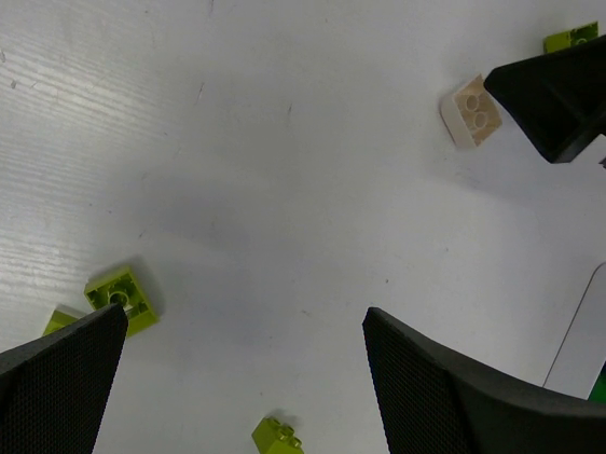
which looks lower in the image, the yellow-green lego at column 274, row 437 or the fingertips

The yellow-green lego at column 274, row 437

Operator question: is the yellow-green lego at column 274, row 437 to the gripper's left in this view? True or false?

False

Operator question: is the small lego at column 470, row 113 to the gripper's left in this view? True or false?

False

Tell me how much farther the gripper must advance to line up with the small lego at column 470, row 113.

21 centimetres

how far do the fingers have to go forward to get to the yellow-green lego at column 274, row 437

2 centimetres

